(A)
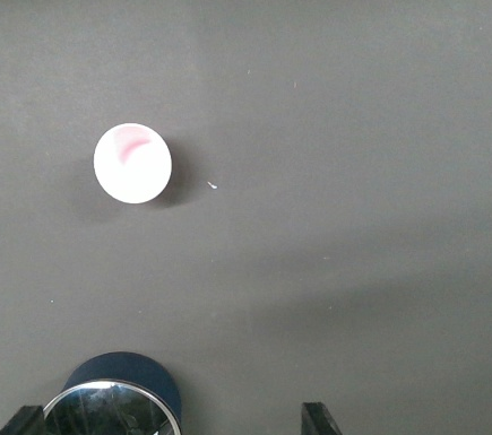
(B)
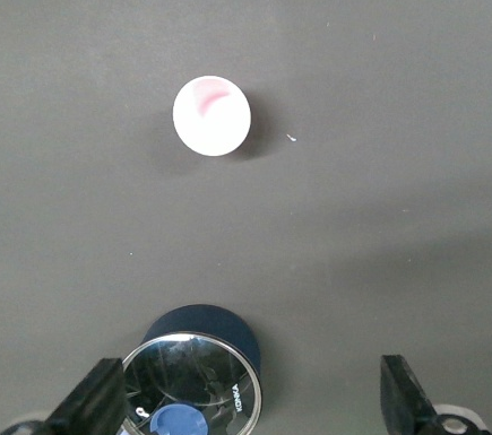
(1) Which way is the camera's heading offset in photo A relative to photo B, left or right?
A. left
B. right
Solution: B
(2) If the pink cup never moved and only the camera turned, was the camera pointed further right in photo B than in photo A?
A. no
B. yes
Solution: A
